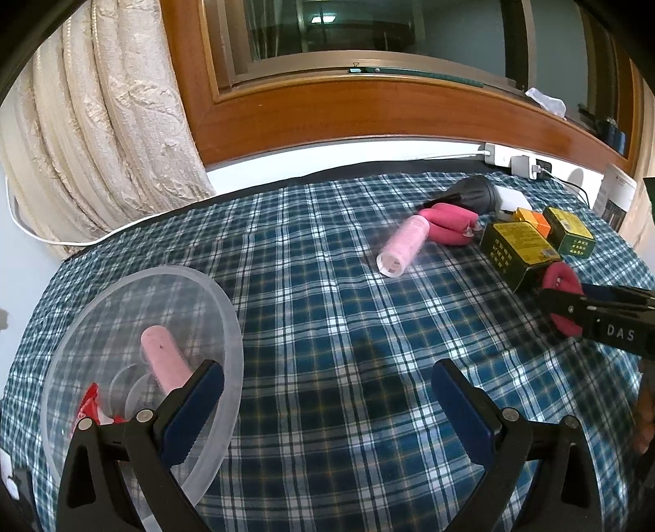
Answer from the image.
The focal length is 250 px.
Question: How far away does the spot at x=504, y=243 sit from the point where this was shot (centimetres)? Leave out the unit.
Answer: 18.5

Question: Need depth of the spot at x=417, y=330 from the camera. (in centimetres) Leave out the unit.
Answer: 17.0

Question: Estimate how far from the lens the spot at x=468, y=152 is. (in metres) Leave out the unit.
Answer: 0.396

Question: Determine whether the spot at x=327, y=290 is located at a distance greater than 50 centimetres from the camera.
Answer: No.

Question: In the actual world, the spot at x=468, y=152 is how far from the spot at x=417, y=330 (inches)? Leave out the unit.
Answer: 17.1

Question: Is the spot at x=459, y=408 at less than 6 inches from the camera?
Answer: Yes.

